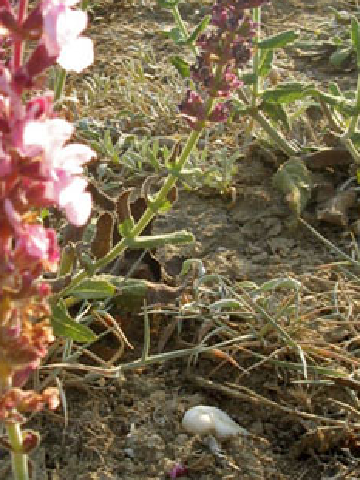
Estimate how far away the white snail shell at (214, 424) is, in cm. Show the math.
Edge pixels: (181, 420), (247, 432)
Actual size ≈ 2.9 cm
Size in pixels = √((247 − 181)² + (432 − 420)²) = 67 px
Focal length ≈ 1380 px
Distance = focal length × actual size ÷ size in pixels = 1380 × 2.9 ÷ 67 = 59.7 cm
